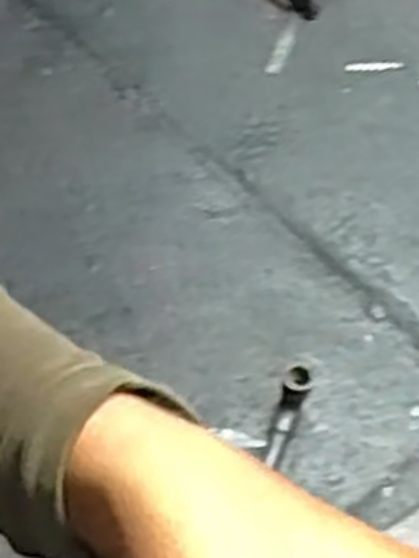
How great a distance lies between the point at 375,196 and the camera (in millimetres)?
705

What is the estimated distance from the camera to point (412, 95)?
2.454 ft

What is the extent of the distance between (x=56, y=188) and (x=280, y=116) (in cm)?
16.5

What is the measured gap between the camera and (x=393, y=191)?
70.6cm

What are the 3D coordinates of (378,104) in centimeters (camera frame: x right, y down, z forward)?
(11.9, -12.3, 74.4)

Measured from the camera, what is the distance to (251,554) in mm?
225

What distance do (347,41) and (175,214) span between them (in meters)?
0.192

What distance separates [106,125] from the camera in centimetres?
75.0

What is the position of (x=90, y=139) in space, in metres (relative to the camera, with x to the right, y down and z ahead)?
(-0.084, -0.098, 0.742)

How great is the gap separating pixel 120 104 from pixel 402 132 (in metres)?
0.201

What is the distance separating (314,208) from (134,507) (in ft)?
1.599

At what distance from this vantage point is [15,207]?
0.739 metres

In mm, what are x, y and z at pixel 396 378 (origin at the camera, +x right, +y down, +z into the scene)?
(112, 60, 649)

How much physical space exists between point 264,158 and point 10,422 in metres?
0.476

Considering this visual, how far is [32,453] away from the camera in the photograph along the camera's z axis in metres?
0.267

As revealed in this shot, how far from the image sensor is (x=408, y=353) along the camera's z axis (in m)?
0.652

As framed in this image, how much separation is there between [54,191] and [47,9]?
0.574 ft

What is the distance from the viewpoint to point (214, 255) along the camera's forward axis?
70.0cm
